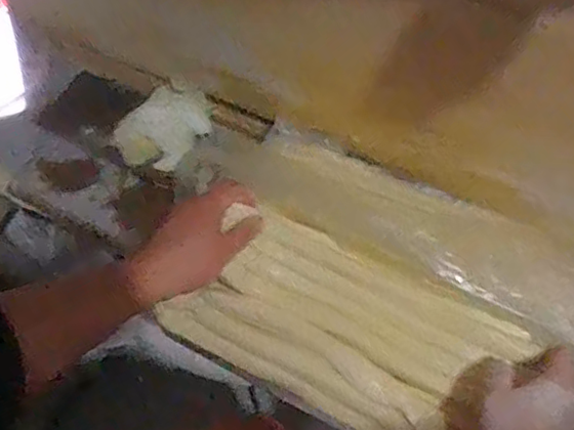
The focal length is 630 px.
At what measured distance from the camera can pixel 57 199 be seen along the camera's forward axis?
0.863 metres

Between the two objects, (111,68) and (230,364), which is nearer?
(230,364)

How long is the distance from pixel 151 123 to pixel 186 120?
0.159 feet

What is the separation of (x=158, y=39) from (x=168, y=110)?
0.106 m

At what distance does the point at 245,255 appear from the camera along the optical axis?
0.633m

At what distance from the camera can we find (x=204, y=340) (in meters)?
0.675

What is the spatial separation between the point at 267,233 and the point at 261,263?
36 mm

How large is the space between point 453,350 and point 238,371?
0.224m

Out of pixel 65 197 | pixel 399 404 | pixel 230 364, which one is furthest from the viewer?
pixel 65 197

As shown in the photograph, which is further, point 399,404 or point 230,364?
point 230,364

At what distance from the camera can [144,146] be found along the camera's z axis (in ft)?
2.802

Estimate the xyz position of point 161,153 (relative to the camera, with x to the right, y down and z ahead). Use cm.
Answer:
(-16.7, -8.3, 84.0)

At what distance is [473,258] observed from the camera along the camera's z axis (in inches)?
24.84

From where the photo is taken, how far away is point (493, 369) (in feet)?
1.853

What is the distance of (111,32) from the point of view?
2.902 ft

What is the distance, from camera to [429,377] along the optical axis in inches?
23.88

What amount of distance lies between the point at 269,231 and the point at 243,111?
21.3 centimetres

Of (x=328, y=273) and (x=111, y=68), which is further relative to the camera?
(x=111, y=68)

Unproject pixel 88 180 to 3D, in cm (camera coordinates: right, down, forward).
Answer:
(-27.6, -4.8, 87.9)

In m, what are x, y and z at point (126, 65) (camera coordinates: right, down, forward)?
(-0.231, -0.217, 0.912)

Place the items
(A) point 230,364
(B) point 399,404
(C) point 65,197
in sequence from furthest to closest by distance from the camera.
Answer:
(C) point 65,197 → (A) point 230,364 → (B) point 399,404

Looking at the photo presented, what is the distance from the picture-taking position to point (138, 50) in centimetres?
89.2

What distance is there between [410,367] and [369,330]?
5.4 centimetres
